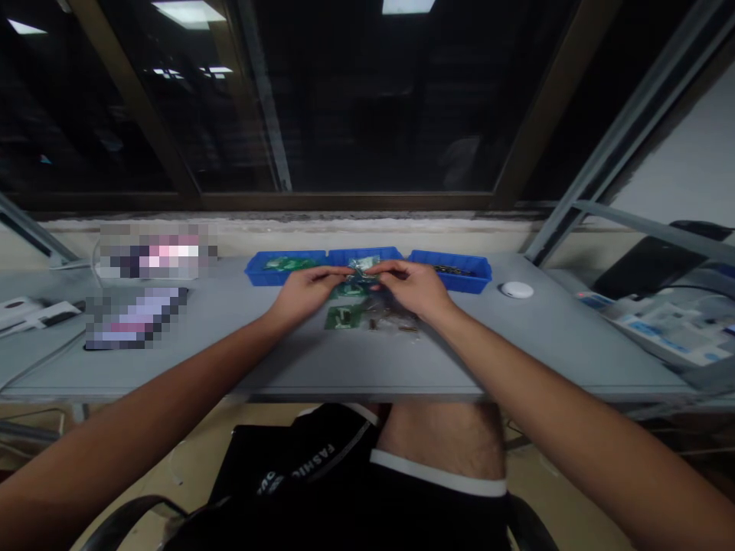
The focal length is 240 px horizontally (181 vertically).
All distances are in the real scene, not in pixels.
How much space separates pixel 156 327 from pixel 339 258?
0.370 metres

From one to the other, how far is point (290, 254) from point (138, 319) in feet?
0.962

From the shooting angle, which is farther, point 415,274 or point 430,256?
point 430,256

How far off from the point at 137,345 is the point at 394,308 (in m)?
0.430

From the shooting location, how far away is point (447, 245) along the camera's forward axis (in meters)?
0.618

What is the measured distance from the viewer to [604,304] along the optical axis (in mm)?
503

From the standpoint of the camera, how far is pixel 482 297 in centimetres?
44.7

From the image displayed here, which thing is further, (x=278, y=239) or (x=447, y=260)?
(x=278, y=239)

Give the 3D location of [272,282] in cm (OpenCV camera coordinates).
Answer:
(-17.6, 1.6, 43.9)

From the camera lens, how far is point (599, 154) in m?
0.433

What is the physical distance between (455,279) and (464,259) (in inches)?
3.72

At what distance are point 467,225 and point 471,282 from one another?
241 mm

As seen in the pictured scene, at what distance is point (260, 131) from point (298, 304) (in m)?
0.462

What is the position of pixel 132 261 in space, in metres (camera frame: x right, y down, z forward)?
(-0.452, -0.037, 0.440)

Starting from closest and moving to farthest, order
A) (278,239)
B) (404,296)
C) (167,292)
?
1. (404,296)
2. (167,292)
3. (278,239)

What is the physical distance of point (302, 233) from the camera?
58.4cm

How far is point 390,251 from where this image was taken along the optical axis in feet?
1.720

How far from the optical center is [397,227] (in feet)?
1.925

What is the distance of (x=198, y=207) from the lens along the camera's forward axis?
56.1 centimetres

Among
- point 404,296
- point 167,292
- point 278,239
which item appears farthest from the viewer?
point 278,239

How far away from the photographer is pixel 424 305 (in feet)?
1.050

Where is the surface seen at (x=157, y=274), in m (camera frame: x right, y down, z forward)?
(-0.424, -0.002, 0.464)
